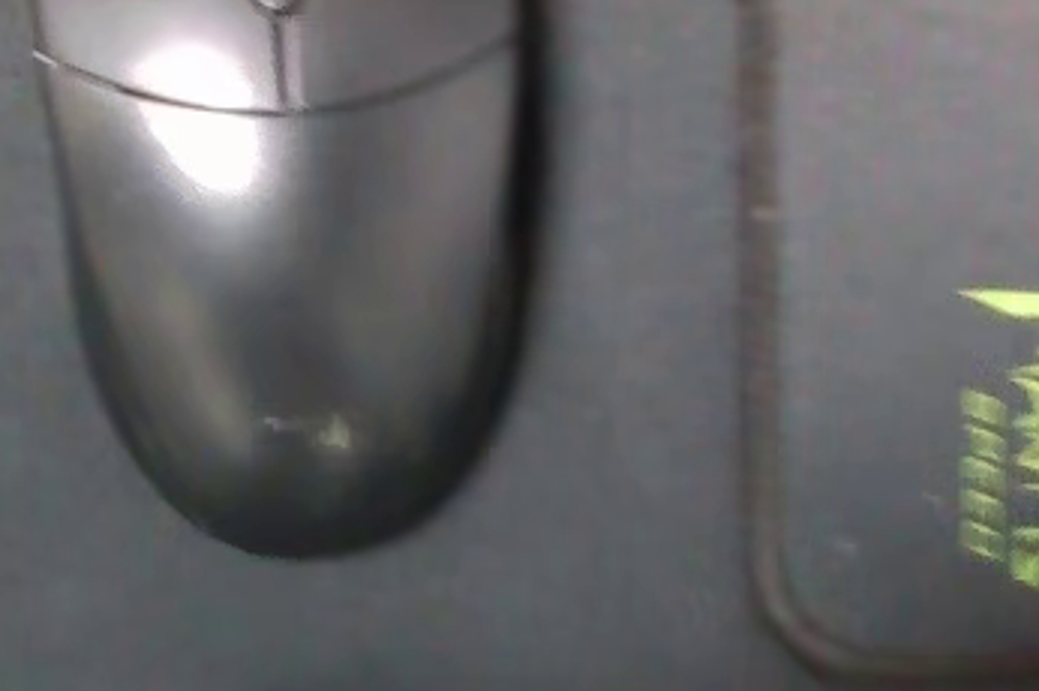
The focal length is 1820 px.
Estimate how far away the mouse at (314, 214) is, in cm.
23.7
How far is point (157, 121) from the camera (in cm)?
22.1
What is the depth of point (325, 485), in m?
0.23
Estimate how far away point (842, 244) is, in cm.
25.0
